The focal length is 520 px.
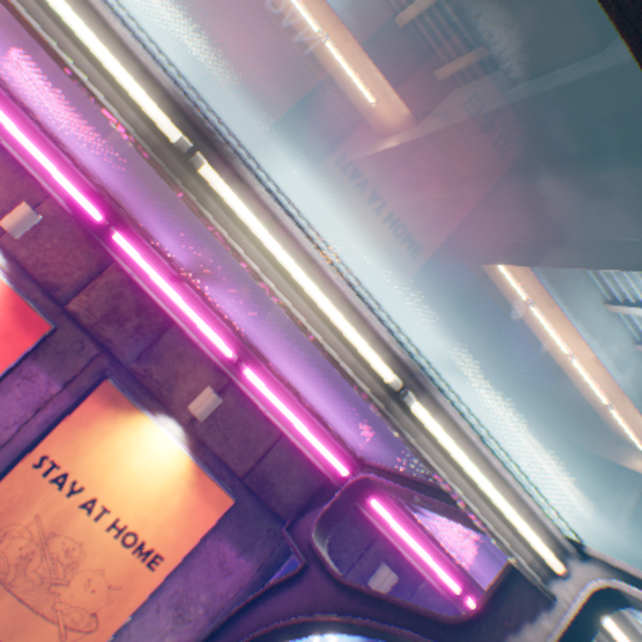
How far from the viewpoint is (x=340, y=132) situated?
30535 mm

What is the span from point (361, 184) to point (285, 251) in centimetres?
1458

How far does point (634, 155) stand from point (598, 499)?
693 inches

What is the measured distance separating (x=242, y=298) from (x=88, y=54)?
4908mm

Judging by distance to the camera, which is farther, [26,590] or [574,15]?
[574,15]

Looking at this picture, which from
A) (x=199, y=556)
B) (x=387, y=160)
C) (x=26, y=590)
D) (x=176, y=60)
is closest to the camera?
(x=26, y=590)

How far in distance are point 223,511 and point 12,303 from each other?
4.16 meters

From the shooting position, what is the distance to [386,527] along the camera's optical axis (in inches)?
313

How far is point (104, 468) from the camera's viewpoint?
7114 mm

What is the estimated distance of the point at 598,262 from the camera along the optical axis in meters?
11.9

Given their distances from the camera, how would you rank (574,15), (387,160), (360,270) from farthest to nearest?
(360,270)
(387,160)
(574,15)

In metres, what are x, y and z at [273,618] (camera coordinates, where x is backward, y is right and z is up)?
(-6.69, -0.61, -3.46)

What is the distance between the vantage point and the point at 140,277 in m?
6.13

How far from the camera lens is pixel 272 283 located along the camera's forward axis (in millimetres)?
3509

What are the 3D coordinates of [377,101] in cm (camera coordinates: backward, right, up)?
(-1411, 156, 620)

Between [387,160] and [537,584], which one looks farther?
[387,160]

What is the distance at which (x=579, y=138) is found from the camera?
9.50 meters

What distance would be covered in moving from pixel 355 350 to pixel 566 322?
1447 centimetres

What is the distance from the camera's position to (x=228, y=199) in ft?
11.0

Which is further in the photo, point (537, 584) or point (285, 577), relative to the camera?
point (285, 577)

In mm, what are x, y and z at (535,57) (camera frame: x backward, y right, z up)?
(-9690, 4007, 5008)

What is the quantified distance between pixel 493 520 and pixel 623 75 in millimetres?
7033

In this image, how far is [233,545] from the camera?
8145mm
